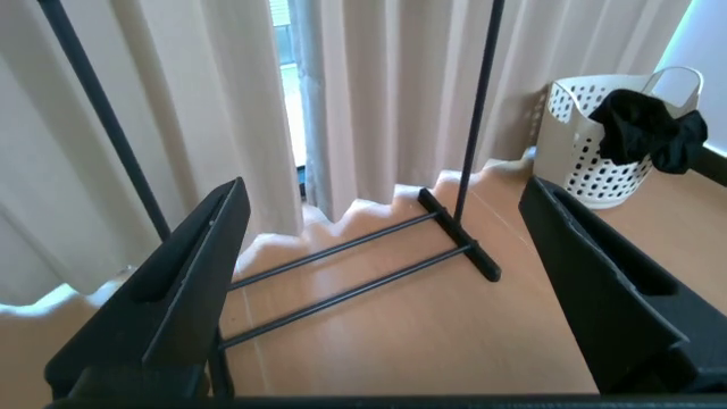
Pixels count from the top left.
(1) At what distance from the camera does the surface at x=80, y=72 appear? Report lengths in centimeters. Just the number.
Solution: 52.4
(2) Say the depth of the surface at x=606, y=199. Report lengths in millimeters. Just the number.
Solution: 1172
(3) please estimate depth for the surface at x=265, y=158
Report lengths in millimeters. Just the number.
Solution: 971
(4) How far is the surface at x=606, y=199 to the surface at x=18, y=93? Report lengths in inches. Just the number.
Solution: 59.6
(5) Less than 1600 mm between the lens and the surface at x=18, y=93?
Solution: Yes.
